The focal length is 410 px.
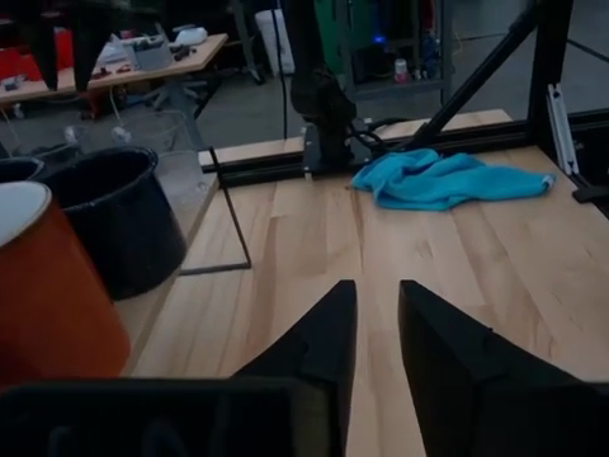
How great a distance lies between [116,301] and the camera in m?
0.34

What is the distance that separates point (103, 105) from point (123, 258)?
405.4cm

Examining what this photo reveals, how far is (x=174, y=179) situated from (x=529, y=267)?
1.388ft

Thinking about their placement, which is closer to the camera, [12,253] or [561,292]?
[12,253]

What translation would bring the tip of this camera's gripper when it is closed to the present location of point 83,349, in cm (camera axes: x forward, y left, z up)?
(14.3, 14.9, -5.0)

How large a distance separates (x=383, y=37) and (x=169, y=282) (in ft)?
11.38

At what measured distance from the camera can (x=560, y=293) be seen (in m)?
0.43

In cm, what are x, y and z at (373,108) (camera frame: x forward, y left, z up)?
(306.6, -52.5, 90.4)

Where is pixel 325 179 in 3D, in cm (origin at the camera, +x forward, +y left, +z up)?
(75.2, -4.0, 8.9)

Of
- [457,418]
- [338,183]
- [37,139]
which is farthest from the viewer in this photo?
[37,139]

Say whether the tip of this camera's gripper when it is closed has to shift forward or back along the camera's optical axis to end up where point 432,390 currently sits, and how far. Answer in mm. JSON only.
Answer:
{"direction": "back", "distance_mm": 31}

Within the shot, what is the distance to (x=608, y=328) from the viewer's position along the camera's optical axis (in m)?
0.39

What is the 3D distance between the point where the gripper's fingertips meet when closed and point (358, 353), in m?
0.34

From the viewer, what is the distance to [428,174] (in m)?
0.65

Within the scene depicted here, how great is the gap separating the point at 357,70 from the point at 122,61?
1.70 metres

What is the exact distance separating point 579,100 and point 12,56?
361.0 cm

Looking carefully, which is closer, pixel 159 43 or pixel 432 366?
pixel 432 366

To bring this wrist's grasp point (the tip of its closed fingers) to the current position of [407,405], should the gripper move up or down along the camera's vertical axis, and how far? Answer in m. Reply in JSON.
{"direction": "down", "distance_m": 0.144}

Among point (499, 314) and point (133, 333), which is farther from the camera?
point (499, 314)

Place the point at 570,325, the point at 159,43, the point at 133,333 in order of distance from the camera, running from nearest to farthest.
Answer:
the point at 133,333, the point at 570,325, the point at 159,43

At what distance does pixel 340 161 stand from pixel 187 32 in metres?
2.46

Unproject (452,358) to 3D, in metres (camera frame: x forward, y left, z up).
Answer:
(0.066, -0.025, -0.022)

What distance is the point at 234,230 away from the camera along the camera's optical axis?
0.68m

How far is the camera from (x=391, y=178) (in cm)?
64.1

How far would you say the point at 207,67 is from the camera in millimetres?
4629

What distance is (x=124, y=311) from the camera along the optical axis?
12.92 inches

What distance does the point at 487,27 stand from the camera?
12.683ft
